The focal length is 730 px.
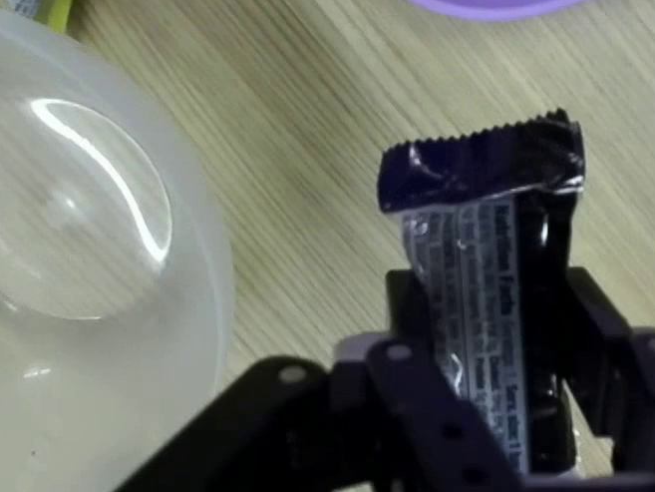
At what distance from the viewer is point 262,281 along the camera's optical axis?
1.074 ft

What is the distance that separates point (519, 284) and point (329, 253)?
167 millimetres

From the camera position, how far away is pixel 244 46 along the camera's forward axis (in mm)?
287

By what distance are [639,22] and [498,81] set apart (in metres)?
0.05

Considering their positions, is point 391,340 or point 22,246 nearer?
point 391,340

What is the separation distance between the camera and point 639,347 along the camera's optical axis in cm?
12.1

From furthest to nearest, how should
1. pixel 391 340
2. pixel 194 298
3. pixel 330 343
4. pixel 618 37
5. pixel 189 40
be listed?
pixel 330 343 > pixel 194 298 > pixel 189 40 > pixel 618 37 > pixel 391 340

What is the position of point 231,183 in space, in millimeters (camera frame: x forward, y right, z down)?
(311, -41, -27)

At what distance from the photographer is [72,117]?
1.015 ft

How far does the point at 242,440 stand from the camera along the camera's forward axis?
10.4 cm

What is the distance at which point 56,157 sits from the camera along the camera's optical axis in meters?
0.32

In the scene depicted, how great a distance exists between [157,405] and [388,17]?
18.4 centimetres

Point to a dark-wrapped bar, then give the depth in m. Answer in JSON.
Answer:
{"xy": [475, 286], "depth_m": 0.156}

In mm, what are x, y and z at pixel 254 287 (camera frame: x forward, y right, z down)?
(329, -33, 19)

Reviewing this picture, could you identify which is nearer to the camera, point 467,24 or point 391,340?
point 391,340

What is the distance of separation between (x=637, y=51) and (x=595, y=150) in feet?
0.13

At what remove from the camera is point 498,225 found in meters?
0.15

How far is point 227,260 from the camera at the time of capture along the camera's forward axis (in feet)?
0.84
